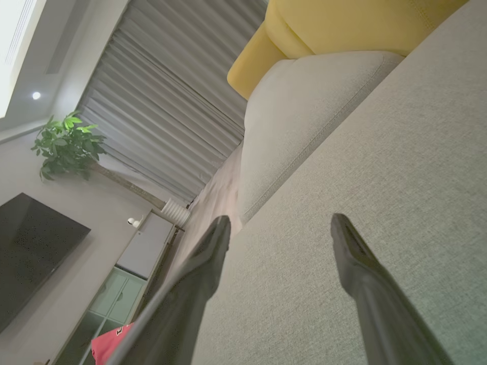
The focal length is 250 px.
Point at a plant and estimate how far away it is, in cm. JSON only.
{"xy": [66, 144], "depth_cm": 285.4}
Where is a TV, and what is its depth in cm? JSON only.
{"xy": [8, 258], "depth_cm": 193.5}
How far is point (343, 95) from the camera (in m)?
0.55
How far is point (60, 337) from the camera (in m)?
1.91
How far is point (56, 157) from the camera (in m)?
2.82
